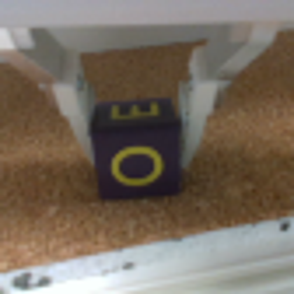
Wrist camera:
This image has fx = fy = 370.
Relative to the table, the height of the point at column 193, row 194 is 0 mm.
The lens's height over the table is 96 mm.
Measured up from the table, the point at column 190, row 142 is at 18 mm.
